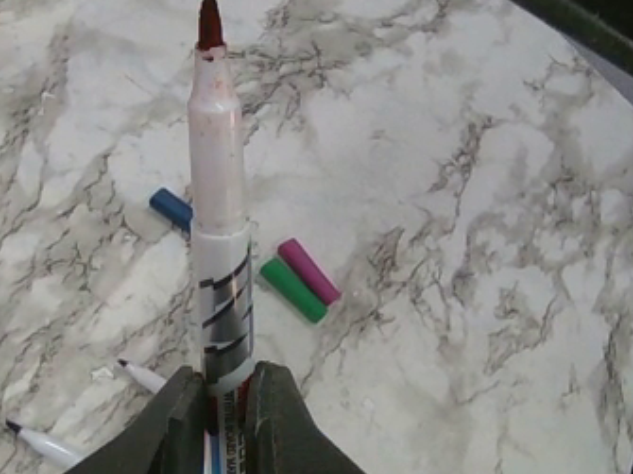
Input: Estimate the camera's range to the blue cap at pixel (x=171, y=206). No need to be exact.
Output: roughly 376mm
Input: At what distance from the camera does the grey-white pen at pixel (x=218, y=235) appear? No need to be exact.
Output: roughly 122mm
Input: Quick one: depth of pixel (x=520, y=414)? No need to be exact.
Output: roughly 439mm
